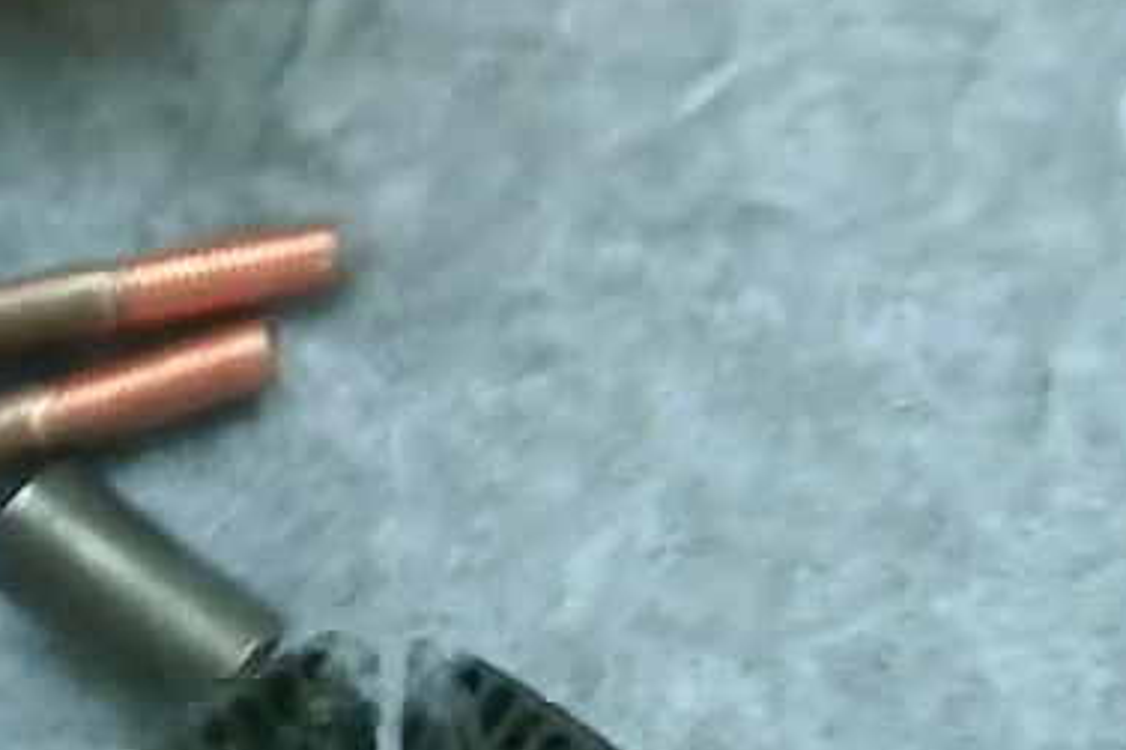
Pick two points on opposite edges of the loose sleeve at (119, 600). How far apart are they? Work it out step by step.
Physical size ≈ 1.8 cm
Edges: (81, 652), (168, 535)
Apparent size = √((168 − 81)² + (652 − 535)²) = 146 px
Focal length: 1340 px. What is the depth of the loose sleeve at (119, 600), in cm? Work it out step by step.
Distance = focal length × physical size ÷ apparent size = 1340 × 1.8 ÷ 146 = 16.5 cm
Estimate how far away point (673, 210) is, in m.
0.172
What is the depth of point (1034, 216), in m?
0.169
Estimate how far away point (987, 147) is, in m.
0.170
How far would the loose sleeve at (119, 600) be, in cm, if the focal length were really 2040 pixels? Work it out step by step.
Distance = focal length × physical size ÷ apparent size = 2040 × 1.8 ÷ 146 = 25.2 cm
